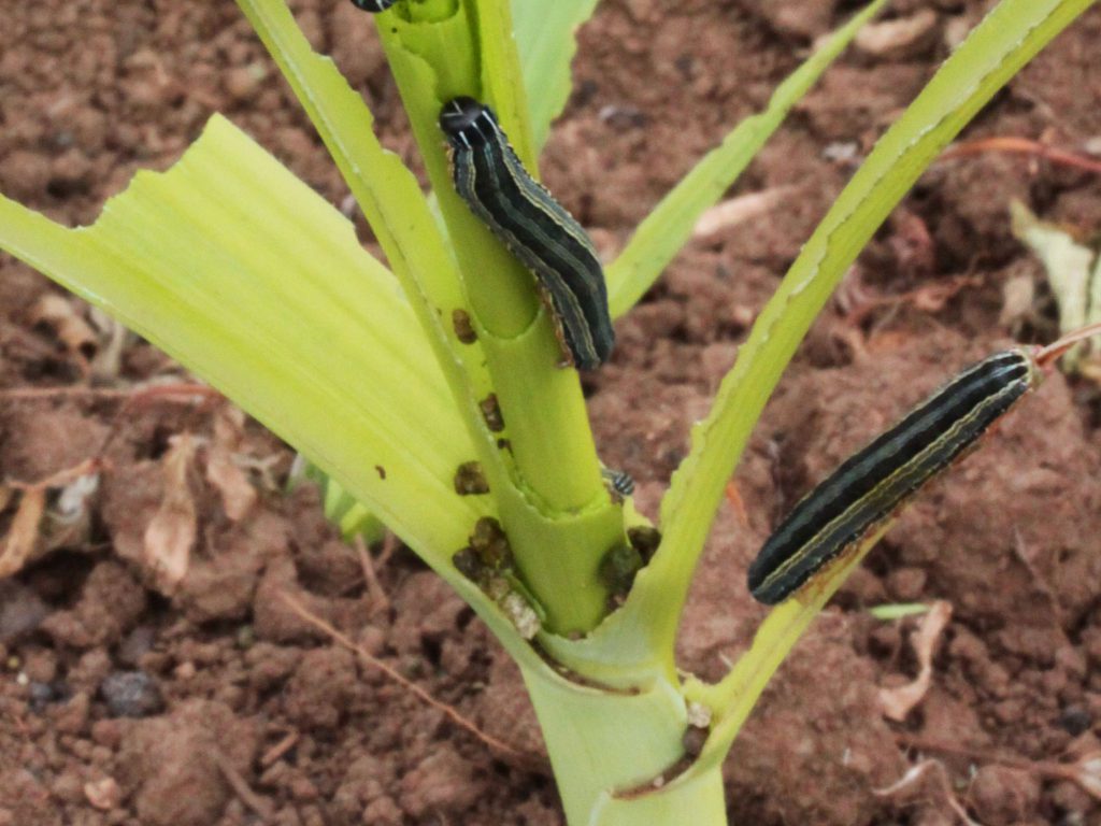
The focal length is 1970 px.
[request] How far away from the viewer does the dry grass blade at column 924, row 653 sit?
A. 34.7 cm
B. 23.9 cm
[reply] B
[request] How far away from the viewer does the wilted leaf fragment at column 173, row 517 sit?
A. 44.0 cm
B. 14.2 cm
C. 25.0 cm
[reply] C
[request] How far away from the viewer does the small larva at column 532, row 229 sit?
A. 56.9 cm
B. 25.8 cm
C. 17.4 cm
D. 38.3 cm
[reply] C
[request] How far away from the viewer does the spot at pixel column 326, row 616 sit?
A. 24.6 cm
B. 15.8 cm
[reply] A
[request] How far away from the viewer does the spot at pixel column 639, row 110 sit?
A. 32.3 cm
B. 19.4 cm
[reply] A
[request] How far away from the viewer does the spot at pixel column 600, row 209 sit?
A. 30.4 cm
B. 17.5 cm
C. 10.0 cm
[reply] A
